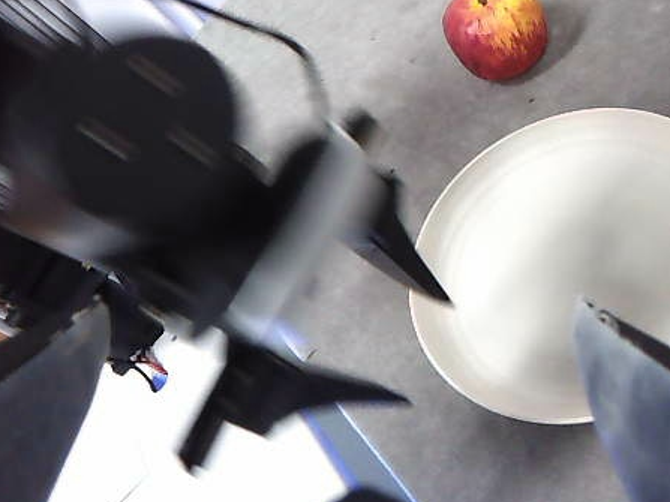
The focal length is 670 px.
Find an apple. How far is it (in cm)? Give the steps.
Pixel: (496, 29)
Edges: (453, 50), (540, 6)
Size in the image = √((540 − 453)² + (50 − 6)²) = 97 px
Real size ≈ 6.8 cm
Depth = focal length × real size ÷ size in the image = 670 × 6.8 ÷ 97 = 47.0 cm
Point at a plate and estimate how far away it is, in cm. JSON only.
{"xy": [612, 206], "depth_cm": 41.3}
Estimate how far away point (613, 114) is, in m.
0.423
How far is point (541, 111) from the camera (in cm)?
48.8
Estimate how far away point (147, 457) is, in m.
0.517
